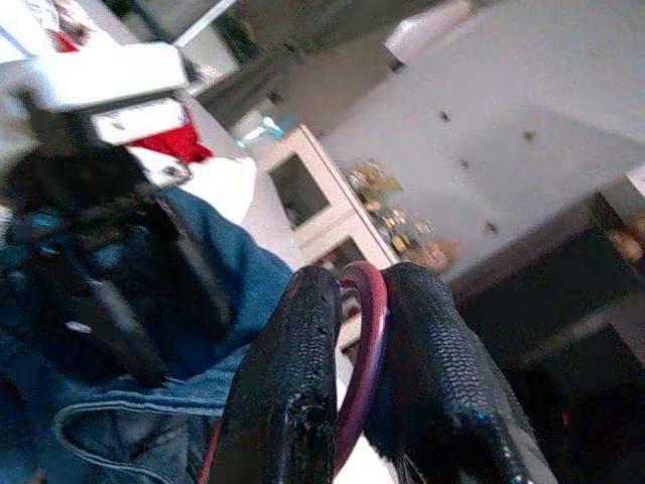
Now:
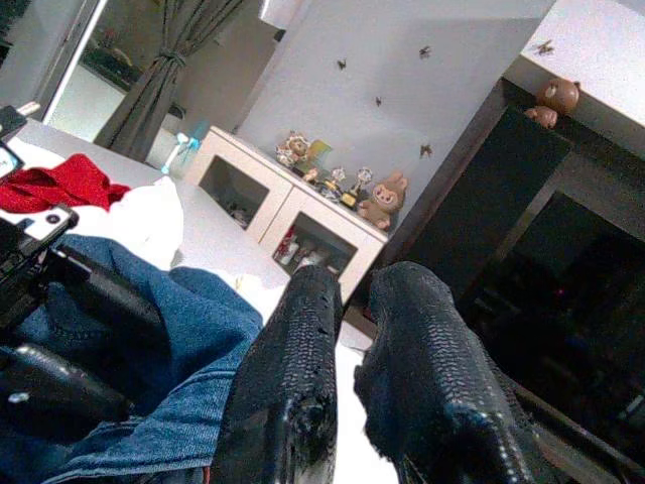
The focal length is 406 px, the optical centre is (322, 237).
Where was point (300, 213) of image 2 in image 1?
[349, 237]
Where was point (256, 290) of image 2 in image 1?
hidden
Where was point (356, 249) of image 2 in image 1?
hidden
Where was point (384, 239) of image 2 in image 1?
hidden
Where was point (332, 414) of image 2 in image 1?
on the gripper
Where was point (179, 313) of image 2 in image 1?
moved
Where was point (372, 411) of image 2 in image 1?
on the gripper
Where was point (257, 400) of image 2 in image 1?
on the gripper
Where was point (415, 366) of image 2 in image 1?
on the gripper
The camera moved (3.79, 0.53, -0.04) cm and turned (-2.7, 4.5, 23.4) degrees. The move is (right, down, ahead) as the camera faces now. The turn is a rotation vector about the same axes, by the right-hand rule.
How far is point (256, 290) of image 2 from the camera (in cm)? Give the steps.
In image 1: hidden, so can't triangulate
Depth by eye ≈ 68.2 cm
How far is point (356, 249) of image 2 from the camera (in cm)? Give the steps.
In image 1: hidden, so can't triangulate
Depth by eye ≈ 132.4 cm
